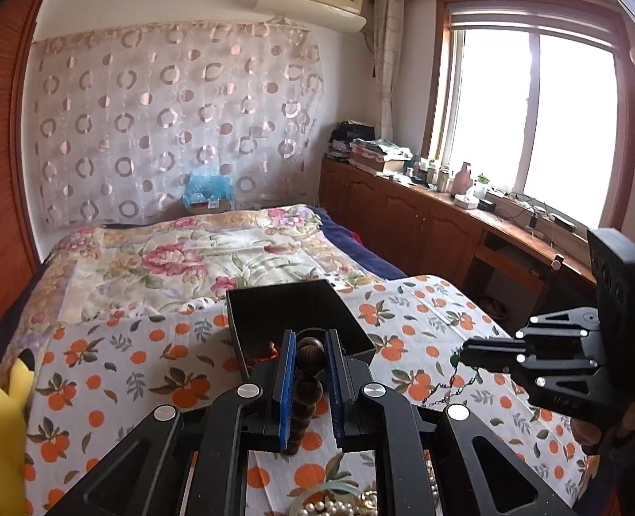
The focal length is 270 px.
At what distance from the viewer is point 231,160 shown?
191.8 cm

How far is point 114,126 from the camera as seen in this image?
131.3 cm

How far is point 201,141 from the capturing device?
173.6 centimetres

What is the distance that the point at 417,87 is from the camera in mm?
1734

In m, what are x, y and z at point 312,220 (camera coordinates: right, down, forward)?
(-0.027, -0.201, 1.466)

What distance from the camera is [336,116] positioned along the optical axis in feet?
7.013

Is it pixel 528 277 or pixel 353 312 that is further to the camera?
pixel 528 277

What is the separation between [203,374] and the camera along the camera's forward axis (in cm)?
25.4

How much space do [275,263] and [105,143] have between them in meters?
1.557

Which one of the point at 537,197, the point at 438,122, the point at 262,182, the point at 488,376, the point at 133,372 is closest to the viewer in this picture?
the point at 133,372

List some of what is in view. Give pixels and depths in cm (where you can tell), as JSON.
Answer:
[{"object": "black open box", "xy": [294, 319], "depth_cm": 33.9}, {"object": "flowered quilt", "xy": [187, 253], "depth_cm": 103.5}, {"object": "pearl necklace", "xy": [338, 514]}, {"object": "brown wooden bead bracelet", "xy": [307, 381]}]

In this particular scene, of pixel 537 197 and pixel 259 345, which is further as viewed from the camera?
pixel 537 197

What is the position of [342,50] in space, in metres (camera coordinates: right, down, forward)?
(0.230, -1.790, 1.843)

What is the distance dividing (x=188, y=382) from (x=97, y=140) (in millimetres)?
1960

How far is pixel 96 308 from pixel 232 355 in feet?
2.257

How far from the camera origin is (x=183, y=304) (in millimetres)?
745

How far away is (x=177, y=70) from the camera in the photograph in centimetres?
136.3

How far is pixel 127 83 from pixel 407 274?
7.505 ft
